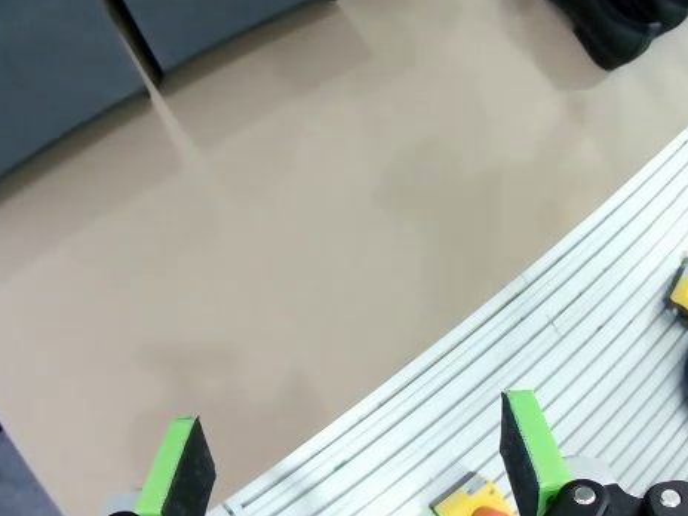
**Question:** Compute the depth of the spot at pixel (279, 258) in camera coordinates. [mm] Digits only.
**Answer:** 504

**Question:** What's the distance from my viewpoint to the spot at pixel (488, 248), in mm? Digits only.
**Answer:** 552

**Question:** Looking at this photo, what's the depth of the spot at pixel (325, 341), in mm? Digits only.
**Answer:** 500

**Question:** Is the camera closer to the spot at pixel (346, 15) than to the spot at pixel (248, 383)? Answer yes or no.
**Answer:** no

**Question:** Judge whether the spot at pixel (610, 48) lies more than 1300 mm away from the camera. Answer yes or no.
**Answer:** no

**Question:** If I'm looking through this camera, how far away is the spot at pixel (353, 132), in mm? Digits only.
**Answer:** 540

